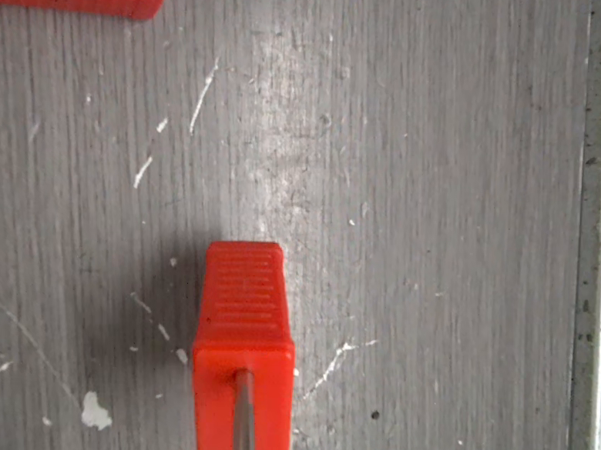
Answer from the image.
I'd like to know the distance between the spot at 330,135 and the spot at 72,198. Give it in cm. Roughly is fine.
8 cm

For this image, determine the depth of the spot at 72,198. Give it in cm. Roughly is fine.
13 cm

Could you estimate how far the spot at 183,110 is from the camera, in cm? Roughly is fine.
15 cm

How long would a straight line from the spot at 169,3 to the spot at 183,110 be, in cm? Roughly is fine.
3 cm

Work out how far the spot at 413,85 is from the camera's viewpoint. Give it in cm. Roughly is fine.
18 cm

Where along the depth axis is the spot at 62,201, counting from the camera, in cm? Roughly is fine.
13 cm

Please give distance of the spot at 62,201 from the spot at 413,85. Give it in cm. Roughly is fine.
12 cm

